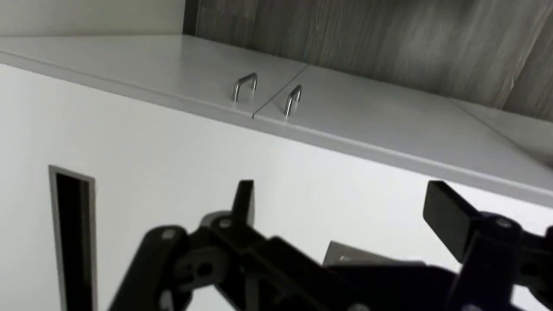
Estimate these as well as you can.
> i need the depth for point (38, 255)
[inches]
19.9 in.
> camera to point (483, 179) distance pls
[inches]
13.8 in.
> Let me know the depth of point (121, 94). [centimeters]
36.6 cm.
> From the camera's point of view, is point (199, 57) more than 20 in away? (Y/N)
Y.
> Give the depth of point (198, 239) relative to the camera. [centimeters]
11.4 cm.
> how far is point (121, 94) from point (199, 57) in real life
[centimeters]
29.6 cm.
